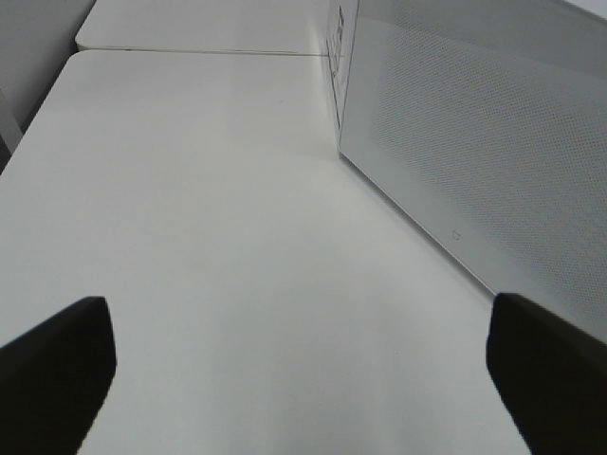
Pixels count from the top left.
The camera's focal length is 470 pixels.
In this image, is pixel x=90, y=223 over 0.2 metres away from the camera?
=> Yep
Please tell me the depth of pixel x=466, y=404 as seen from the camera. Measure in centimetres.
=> ~34.6 centimetres
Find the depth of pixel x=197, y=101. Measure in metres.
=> ~0.595 metres
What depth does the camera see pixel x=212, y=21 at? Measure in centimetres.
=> ~73.9 centimetres
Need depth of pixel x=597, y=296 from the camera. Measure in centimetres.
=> ~31.5 centimetres
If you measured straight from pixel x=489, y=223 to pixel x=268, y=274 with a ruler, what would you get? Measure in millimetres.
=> ~191 millimetres
